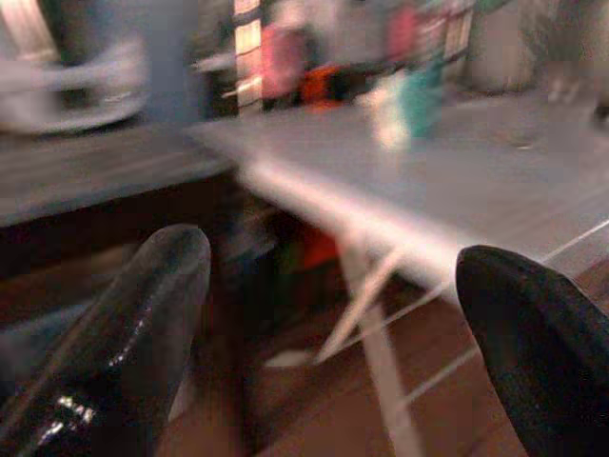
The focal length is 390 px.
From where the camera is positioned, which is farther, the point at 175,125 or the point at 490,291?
the point at 175,125

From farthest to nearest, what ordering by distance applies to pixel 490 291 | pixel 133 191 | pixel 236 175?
pixel 236 175, pixel 133 191, pixel 490 291

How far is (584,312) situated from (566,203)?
0.38 m

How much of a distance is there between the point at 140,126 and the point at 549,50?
0.96 m

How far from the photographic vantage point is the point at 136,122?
87.1 centimetres

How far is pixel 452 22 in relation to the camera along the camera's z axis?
3.328 ft

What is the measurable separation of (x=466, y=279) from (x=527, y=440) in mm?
37

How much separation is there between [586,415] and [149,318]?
7.2 cm

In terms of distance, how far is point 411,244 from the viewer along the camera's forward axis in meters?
0.34

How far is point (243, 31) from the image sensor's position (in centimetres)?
83.2

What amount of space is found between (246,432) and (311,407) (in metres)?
0.18

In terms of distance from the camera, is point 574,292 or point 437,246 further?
point 437,246

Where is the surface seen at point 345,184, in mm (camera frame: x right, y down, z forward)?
(45, -54, 467)

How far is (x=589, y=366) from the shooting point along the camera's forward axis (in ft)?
0.20

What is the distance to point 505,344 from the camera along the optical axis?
0.08 meters

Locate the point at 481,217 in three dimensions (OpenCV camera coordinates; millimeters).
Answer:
(164, -11, 365)

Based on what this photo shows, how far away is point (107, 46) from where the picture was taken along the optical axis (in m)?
0.82

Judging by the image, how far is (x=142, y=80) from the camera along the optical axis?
897 mm

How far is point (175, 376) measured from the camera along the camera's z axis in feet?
0.26

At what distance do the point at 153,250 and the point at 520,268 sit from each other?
0.252ft

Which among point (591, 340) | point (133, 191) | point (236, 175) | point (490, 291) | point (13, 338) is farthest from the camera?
point (13, 338)

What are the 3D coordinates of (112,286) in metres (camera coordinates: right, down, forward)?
(-0.036, 0.010, 0.070)

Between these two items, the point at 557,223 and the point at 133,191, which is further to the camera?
the point at 133,191
